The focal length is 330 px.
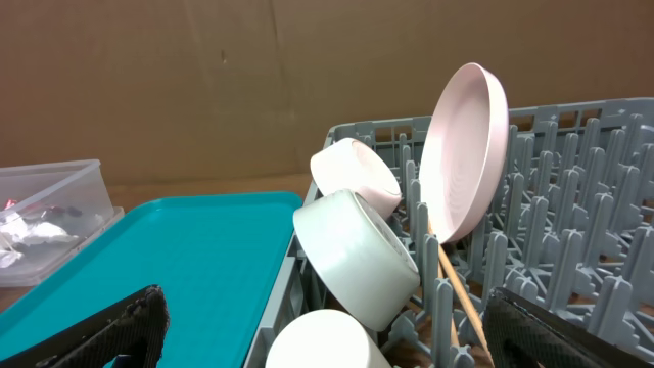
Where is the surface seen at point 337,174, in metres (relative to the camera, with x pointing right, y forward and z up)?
(0.014, 0.347, 0.009)

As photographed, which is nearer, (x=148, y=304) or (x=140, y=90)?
(x=148, y=304)

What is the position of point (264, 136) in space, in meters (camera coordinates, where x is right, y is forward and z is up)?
(-0.113, 0.627, 0.087)

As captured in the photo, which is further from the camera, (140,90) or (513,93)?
(140,90)

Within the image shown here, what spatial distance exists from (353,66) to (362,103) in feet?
0.209

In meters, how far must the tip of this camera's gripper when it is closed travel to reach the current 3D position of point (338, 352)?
0.085

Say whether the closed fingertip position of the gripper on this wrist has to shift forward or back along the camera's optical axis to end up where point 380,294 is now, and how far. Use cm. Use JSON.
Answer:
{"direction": "forward", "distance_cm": 12.9}

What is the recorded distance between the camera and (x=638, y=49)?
19.34 inches

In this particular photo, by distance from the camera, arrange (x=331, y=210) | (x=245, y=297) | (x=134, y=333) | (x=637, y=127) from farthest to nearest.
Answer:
(x=637, y=127) > (x=245, y=297) > (x=331, y=210) > (x=134, y=333)

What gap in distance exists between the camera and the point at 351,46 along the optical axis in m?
0.538

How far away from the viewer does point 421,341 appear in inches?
10.50

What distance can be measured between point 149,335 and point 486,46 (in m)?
0.581

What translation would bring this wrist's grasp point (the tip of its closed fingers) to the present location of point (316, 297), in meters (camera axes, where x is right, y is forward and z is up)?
(-0.006, 0.190, -0.064)

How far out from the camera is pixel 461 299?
26.0 cm

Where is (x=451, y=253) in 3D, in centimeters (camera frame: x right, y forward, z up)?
(13.8, 35.9, -7.6)

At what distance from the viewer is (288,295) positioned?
0.228 meters

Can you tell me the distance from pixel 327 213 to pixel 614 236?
302mm

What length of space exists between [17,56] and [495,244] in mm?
857

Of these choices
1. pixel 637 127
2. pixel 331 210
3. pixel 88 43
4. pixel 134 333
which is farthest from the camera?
pixel 88 43

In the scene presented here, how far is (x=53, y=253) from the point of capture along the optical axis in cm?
47.5

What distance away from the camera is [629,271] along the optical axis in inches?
10.21

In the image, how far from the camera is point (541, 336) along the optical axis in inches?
2.80

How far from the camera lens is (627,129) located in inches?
19.18

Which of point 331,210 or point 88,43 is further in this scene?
point 88,43

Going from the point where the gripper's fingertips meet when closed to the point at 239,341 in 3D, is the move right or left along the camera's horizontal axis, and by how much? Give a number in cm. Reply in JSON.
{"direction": "left", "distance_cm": 7.8}

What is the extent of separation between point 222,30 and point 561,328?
0.601m

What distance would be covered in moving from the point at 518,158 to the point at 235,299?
42.5cm
